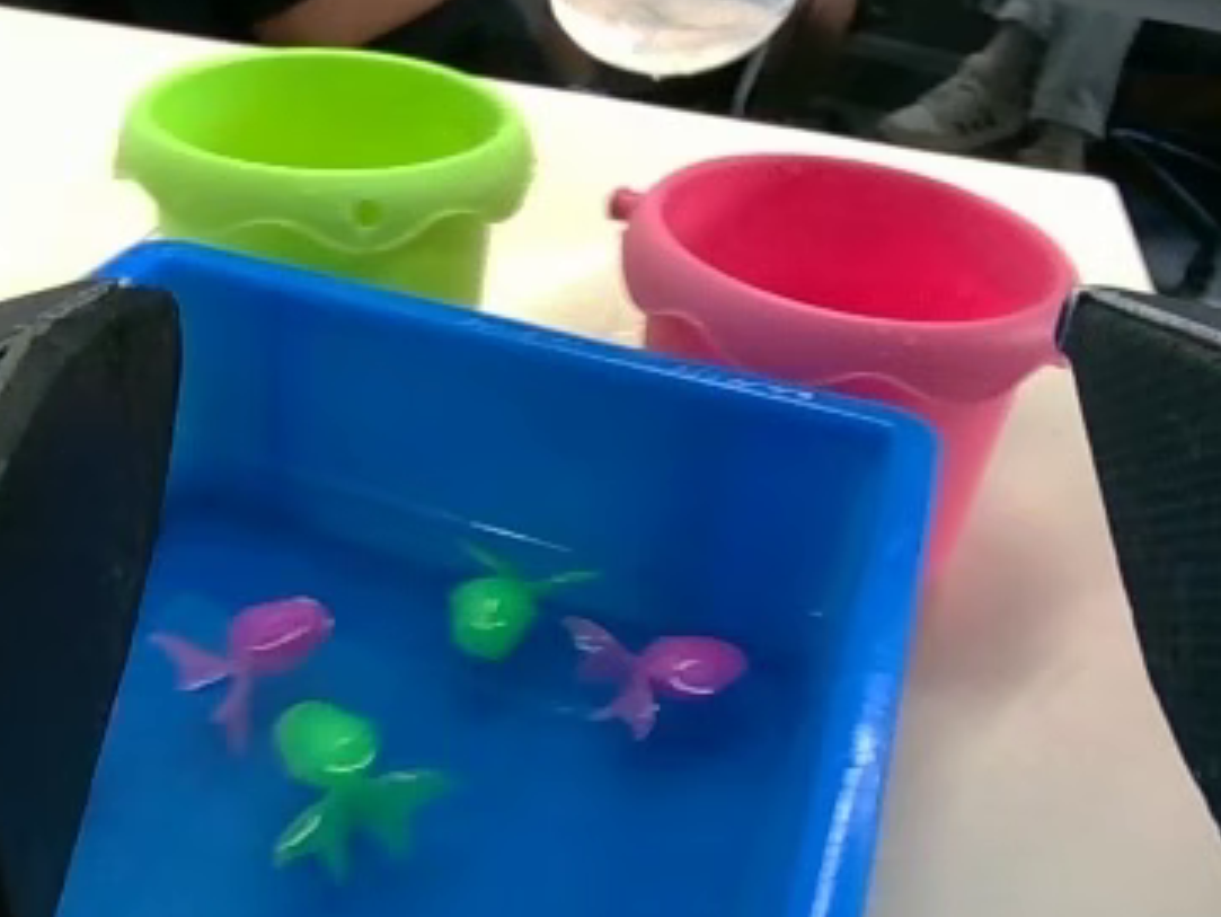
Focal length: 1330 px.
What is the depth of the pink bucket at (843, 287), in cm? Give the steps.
Physical span ≈ 11.2 cm
Endpoints: (690, 166), (1006, 416)
Apparent span = √((1006 − 690)² + (416 − 166)²) = 403 px
Depth = focal length × physical span / apparent span = 1330 × 11.2 / 403 = 37.0 cm
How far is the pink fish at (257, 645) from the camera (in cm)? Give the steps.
Physical span ≈ 3.2 cm
Endpoints: (202, 690), (316, 599)
Apparent span = √((316 − 202)² + (690 − 599)²) = 146 px
Depth = focal length × physical span / apparent span = 1330 × 3.2 / 146 = 29.2 cm
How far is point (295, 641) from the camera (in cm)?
29.4
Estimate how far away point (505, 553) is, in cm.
32.3
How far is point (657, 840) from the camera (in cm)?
26.7
